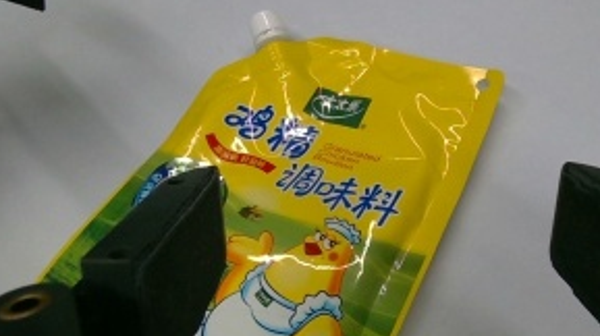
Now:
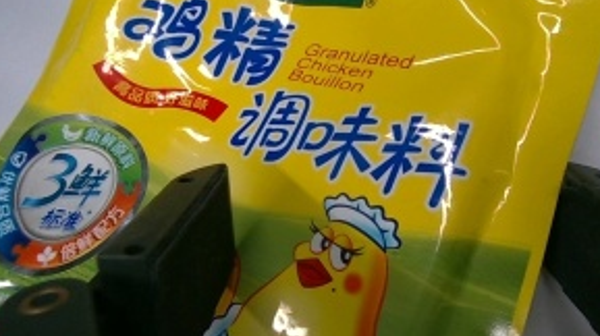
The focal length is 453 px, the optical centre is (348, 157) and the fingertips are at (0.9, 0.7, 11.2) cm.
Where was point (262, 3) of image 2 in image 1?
[303, 117]
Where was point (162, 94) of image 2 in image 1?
[240, 156]
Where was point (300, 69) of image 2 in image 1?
[319, 154]
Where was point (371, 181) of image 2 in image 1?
[350, 213]
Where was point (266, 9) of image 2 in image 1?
[305, 120]
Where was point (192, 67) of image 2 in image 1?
[259, 144]
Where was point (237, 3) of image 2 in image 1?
[290, 115]
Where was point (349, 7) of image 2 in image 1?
[351, 127]
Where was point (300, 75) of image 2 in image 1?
[319, 157]
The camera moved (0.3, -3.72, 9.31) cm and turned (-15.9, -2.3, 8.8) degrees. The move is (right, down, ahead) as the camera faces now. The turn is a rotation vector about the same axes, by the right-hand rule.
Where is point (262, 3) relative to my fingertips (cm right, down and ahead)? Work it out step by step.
Match in image 1: (303, 117)
Lens distortion: small
With the camera's turn undone = (303, 117) rotated by (15.9, 2.3, -8.8) degrees = (303, -9)
Shift in x = 303 - 262 = 41 px
Pixels from centre = 303 - 348 = -45 px
Depth = (focal length · move right - pixels from centre · move ahead) / shift = (453 · 0.3 - (-45) · 9.31) / 41 = (135.9 - (-418.95)) / 41 = 554.85 / 41 = 13.5 cm
Right of the camera = (x - centre x) · depth / focal length = (262 - 348) · 13.5 / 453 = -2.6 cm
Down from the camera = (y - centre y) · depth / focal length = (3 - 157) · 13.5 / 453 = -4.6 cm
From the fingertips = (right, down, depth) - fingertips = (-2.6, -4.6, 13.5) - (0.9, 0.7, 11.2) = (-3.5, -5.3, 2.3) cm
Between the fingers? no
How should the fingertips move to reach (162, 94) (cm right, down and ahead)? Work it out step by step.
Match in image 1: (240, 156)
Lens distortion: small
With the camera's turn undone = (240, 156) rotated by (15.9, 2.3, -8.8) degrees = (247, 44)
Shift in x = 247 - 162 = 85 px
Pixels from centre = 247 - 348 = -101 px
Depth = (focal length · move right - pixels from centre · move ahead) / shift = (453 · 0.3 - (-101) · 9.31) / 85 = (135.9 - (-940.31)) / 85 = 1076.21 / 85 = 12.7 cm
Right of the camera = (x - centre x) · depth / focal length = (162 - 348) · 12.7 / 453 = -5.2 cm
Down from the camera = (y - centre y) · depth / focal length = (94 - 157) · 12.7 / 453 = -1.8 cm
From the fingertips = (right, down, depth) - fingertips = (-5.2, -1.8, 12.7) - (0.9, 0.7, 11.2) = (-6.1, -2.5, 1.5) cm
Between the fingers? no
